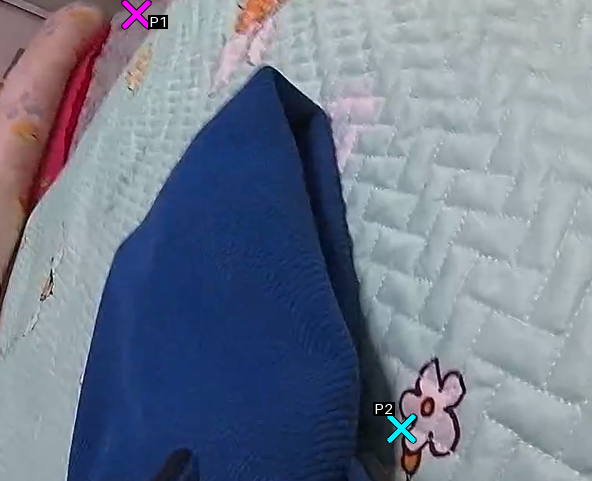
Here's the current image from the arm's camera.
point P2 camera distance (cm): 18.9
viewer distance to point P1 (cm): 130.4
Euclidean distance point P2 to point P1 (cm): 135.0
